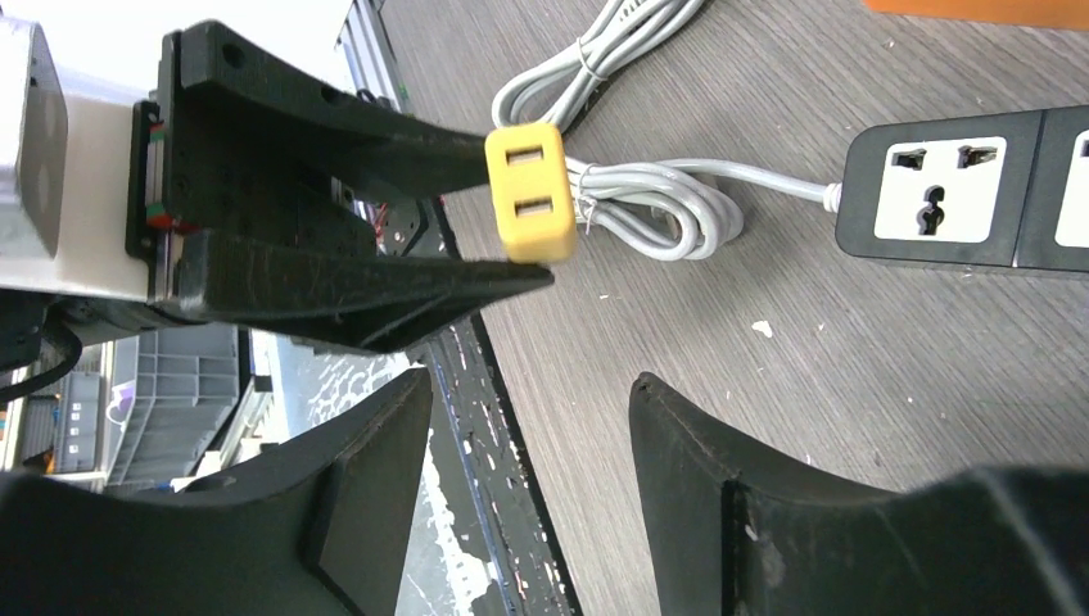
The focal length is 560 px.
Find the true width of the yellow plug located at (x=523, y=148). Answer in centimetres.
2.4 cm
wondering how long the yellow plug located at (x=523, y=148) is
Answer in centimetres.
4.4 cm
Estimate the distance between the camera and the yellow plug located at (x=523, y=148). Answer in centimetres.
18.2 cm
